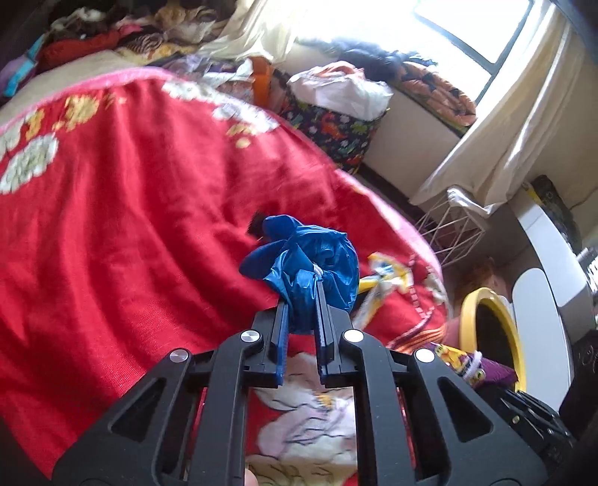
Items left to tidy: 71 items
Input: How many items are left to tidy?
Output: There are 71 items left to tidy.
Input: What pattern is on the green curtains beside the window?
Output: The curtains are not green; they're plain cream-white
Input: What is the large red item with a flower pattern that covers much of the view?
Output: A bed cover or blanket
Input: Tell me how far into the scene the crumpled blue plastic bag at (314,267) sits, measured from the camera. No need to be exact. Use a full sentence.
Output: The depth of the crumpled blue plastic bag at (314,267) is 5 inches.
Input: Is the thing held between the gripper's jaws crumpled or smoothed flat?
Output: Crumpled
Input: Which lies at a shorter distance from the camera: pixel (465,271) or pixel (138,115)? Use a full sentence.
Output: Pixel (465,271) and pixel (138,115) differ in depth, and the closer of them is pixel (138,115).
Input: i need the depth for pixel (324,143)
No need to be exact. Tell me briefly.
Output: Pixel (324,143) appears at a camera distance of 41 inches.
